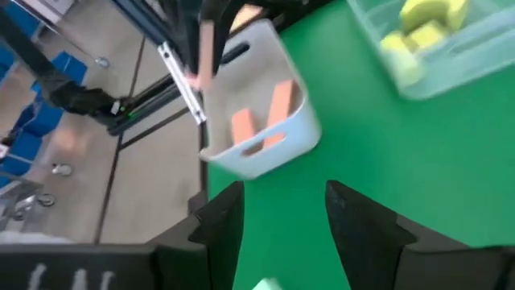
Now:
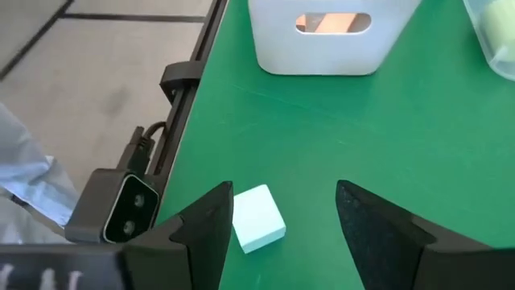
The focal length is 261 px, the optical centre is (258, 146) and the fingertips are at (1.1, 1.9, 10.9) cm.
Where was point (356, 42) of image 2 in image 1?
[286, 143]
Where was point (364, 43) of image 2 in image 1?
[291, 141]
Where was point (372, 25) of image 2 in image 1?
[288, 133]
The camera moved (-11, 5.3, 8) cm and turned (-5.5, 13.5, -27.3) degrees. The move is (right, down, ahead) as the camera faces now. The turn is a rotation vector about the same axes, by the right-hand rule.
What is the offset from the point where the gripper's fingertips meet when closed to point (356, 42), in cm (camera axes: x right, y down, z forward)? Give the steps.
Same point in image 1: (286, 143)
Lens distortion: small
With the camera's turn undone = (286, 143) rotated by (5.5, -13.5, 27.3) degrees = (231, 117)
Shift in x = 231 - 356 = -125 px
Pixels from centre = 231 - 258 = -27 px
Depth = (focal length · move right - pixels from centre · move ahead) / shift = (261 · (-11) - (-27) · 8) / (-125) = (-2871 - (-216)) / (-125) = -2655 / (-125) = 21.2 cm
Right of the camera = (x - centre x) · depth / focal length = (356 - 258) · 21.2 / 261 = 8.0 cm
Down from the camera = (y - centre y) · depth / focal length = (42 - 146) · 21.2 / 261 = -8.4 cm
Offset = (right, down, depth) - fingertips = (8.0, -8.4, 21.2) - (1.1, 1.9, 10.9) = (6.9, -10.3, 10.3) cm
Is that point where the fingertips would close? no
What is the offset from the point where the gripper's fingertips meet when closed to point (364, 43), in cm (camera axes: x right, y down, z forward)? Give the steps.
Same point in image 1: (291, 141)
Lens distortion: small
With the camera's turn undone = (291, 141) rotated by (5.5, -13.5, 27.3) degrees = (236, 118)
Shift in x = 236 - 364 = -128 px
Pixels from centre = 236 - 258 = -22 px
Depth = (focal length · move right - pixels from centre · move ahead) / shift = (261 · (-11) - (-22) · 8) / (-128) = (-2871 - (-176)) / (-128) = -2695 / (-128) = 21.1 cm
Right of the camera = (x - centre x) · depth / focal length = (364 - 258) · 21.1 / 261 = 8.6 cm
Down from the camera = (y - centre y) · depth / focal length = (43 - 146) · 21.1 / 261 = -8.3 cm
Offset = (right, down, depth) - fingertips = (8.6, -8.3, 21.1) - (1.1, 1.9, 10.9) = (7.5, -10.2, 10.2) cm
Is that point where the fingertips would close? no
